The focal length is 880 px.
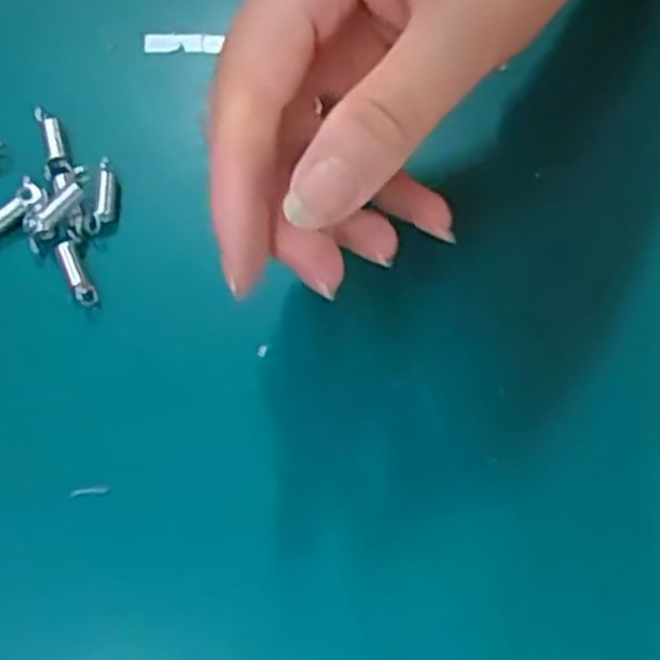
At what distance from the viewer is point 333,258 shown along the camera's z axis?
0.705ft

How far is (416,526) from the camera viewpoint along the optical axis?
26.2 centimetres

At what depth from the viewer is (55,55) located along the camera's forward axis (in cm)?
32.1

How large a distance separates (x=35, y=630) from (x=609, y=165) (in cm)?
23.4

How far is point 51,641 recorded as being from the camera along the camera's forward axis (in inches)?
10.55

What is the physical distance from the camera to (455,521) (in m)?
0.26

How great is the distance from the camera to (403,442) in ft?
0.86

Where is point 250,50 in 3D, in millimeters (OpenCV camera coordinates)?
(-18, -62, 199)

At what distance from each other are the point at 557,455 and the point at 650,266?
2.81 inches

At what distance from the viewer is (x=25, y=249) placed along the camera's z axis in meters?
0.28

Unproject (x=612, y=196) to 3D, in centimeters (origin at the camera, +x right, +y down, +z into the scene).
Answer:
(9.1, -4.3, 29.0)

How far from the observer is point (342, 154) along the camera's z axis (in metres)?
0.20

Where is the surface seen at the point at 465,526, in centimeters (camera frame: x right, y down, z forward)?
(4.0, 5.9, 26.0)

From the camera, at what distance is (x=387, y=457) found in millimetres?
262
